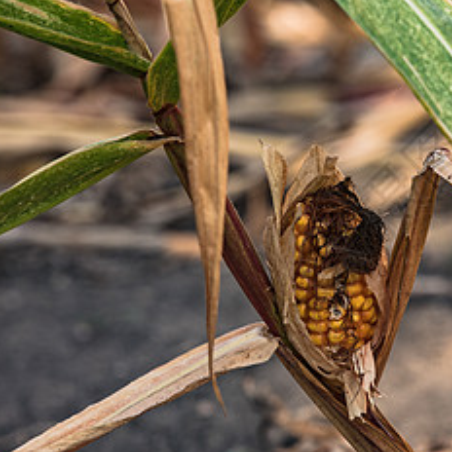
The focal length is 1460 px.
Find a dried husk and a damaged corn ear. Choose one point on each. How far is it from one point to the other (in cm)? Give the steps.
Dried husk: at (285, 275), depth: about 66.9 cm
Damaged corn ear: at (328, 271), depth: about 67.7 cm
Difference in the image plane: about 1.9 cm
Depth difference = 67.7 - 66.9 = 0.8 cm
Total distance = sqrt(difference in the image plane^2 + depth difference^2) = sqrt(1.9^2 + 0.8^2) = 2.1 cm
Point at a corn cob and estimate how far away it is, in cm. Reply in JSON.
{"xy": [336, 267], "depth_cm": 67.7}
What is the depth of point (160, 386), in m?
0.68
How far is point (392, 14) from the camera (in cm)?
57.8
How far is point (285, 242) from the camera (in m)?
0.67
